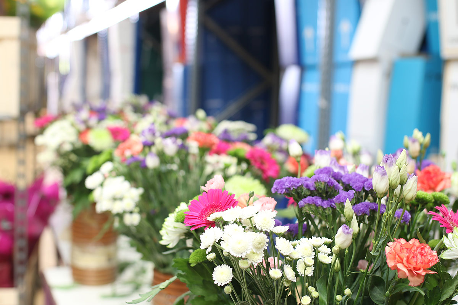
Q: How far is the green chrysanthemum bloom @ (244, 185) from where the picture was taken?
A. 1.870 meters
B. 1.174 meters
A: B. 1.174 meters
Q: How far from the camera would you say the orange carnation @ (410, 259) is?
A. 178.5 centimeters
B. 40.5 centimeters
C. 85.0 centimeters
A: C. 85.0 centimeters
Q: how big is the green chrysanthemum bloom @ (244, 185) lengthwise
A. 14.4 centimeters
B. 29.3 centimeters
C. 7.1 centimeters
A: C. 7.1 centimeters
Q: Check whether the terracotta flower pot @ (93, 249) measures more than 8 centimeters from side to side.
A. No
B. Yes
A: B. Yes
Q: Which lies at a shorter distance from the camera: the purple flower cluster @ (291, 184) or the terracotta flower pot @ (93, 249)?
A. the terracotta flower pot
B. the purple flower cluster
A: B. the purple flower cluster
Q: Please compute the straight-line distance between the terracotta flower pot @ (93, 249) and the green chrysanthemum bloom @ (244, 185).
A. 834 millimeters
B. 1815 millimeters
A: A. 834 millimeters
